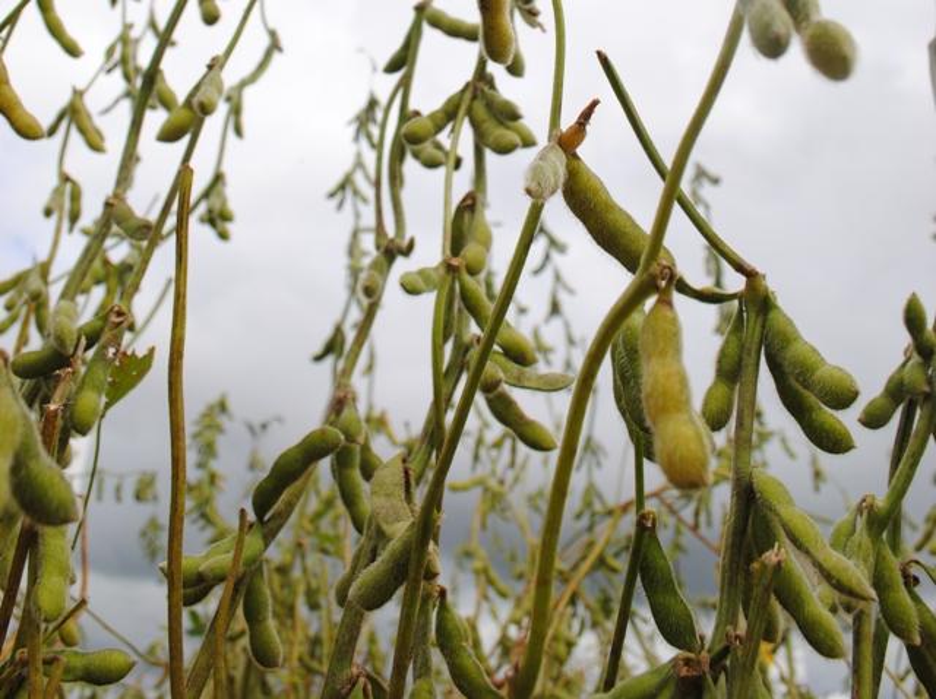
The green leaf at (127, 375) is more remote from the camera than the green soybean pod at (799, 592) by 6.0 inches.
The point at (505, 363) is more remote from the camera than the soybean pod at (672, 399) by 9.1 inches.
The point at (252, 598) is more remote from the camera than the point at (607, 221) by 4.2 inches.
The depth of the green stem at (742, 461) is 19.6 inches.
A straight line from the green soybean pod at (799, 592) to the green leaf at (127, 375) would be 10.4 inches long.
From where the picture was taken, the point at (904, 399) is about 22.1 inches away.
